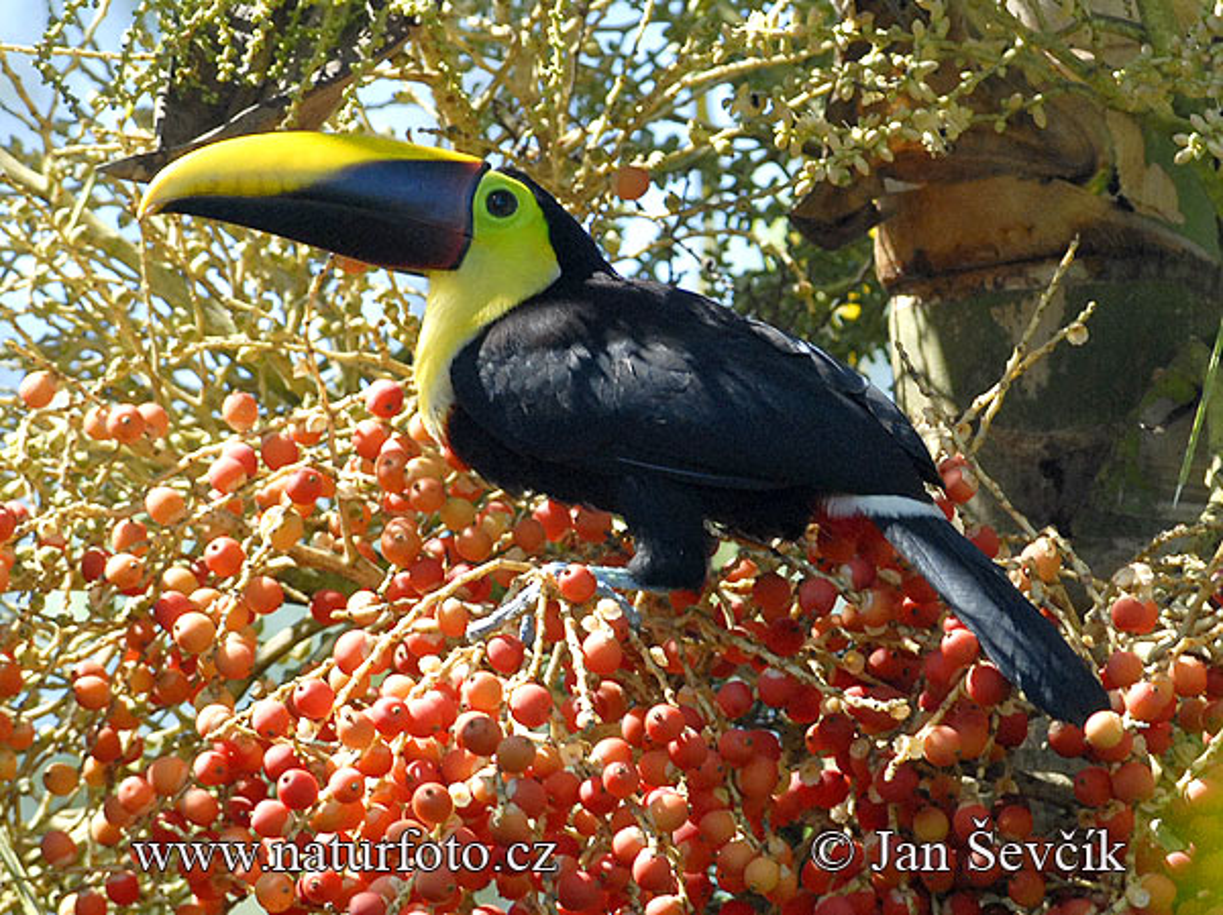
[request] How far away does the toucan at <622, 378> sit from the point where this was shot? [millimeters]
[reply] 1226
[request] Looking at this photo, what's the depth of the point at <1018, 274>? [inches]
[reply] 51.4
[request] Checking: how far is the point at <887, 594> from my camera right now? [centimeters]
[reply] 111.2
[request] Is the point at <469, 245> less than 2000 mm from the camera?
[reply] yes
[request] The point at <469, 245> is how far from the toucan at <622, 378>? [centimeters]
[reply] 11.8
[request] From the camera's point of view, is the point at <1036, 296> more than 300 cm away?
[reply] no
